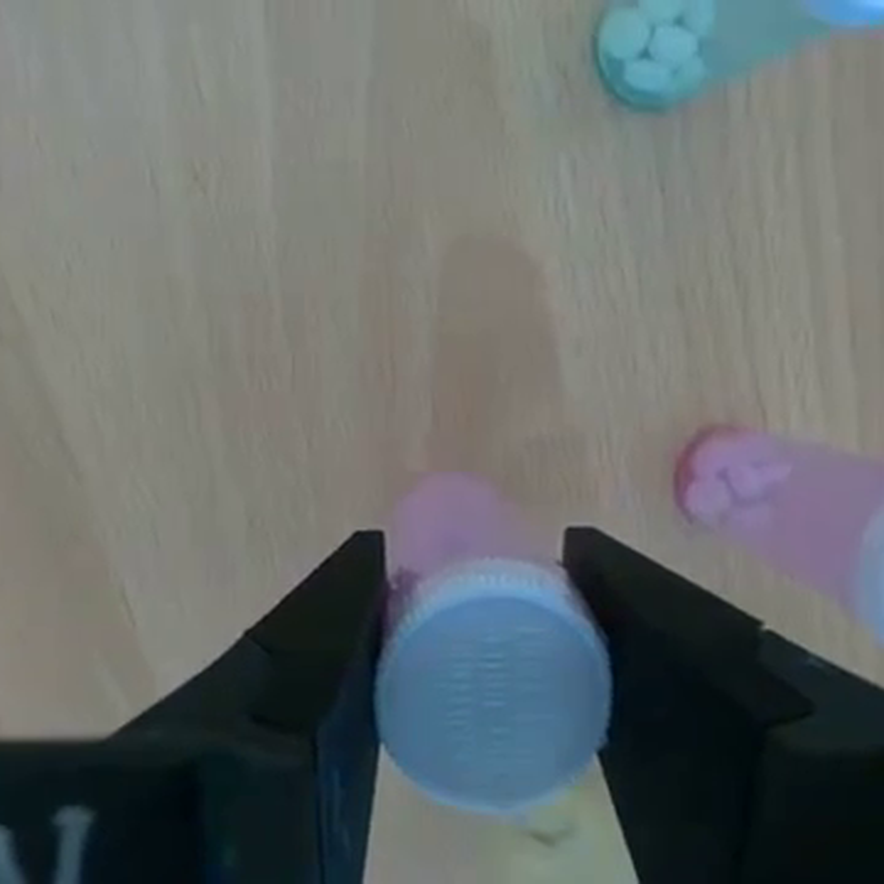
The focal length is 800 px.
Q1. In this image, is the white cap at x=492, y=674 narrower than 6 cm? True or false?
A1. True

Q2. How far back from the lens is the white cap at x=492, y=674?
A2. 8.2 cm

